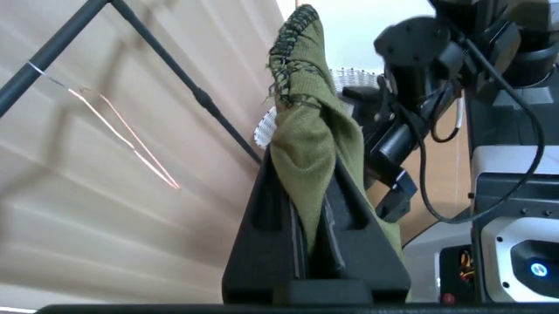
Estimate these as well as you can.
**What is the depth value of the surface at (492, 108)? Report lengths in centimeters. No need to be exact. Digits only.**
51

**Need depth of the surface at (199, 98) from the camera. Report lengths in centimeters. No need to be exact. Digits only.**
95

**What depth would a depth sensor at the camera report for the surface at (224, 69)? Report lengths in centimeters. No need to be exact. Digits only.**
120

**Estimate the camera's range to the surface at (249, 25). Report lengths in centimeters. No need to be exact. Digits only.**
132

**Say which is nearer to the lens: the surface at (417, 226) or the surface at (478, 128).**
surface at (478, 128)

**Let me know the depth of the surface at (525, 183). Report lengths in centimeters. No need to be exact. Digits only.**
43

